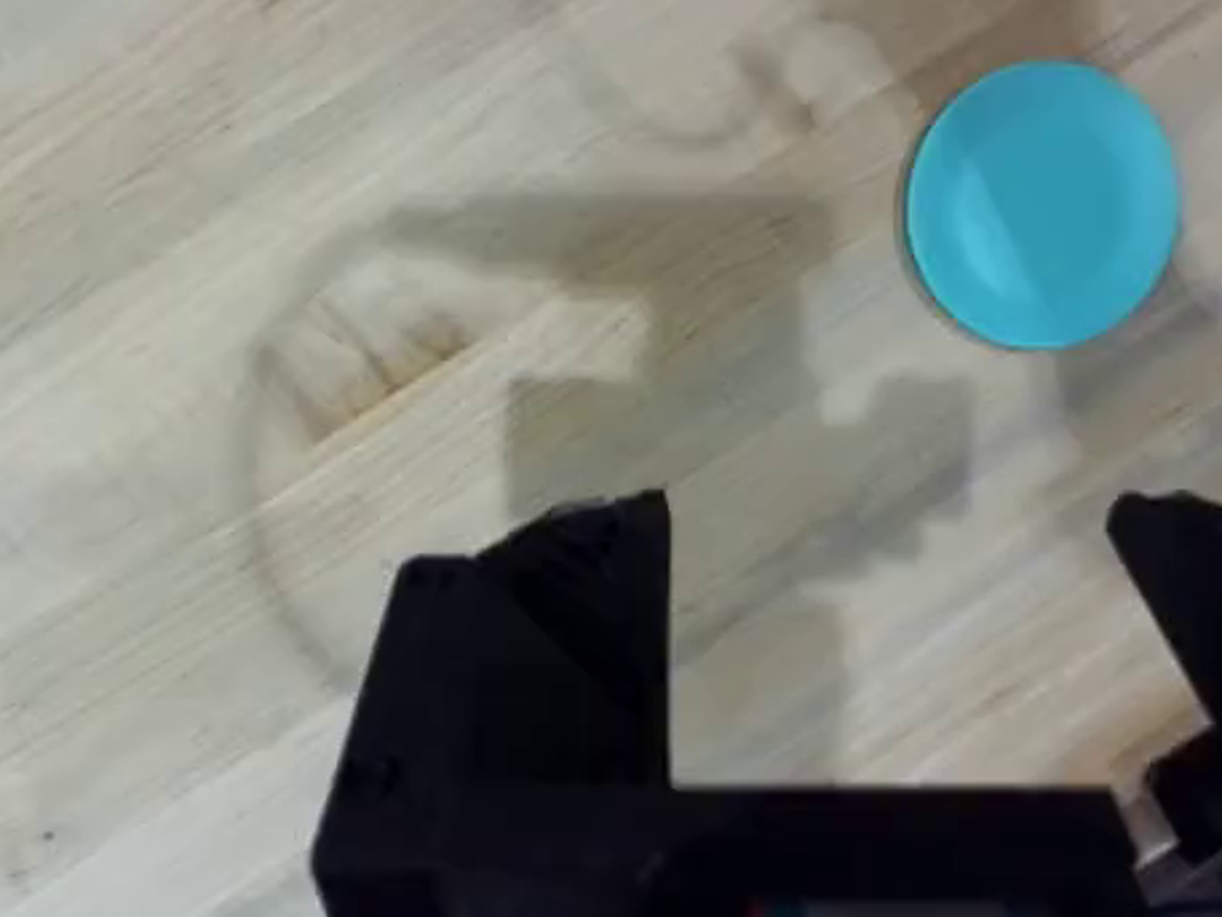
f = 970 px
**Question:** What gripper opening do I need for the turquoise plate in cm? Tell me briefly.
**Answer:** Around 11.7 cm across.

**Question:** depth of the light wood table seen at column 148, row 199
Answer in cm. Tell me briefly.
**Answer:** 36.7 cm from the camera.

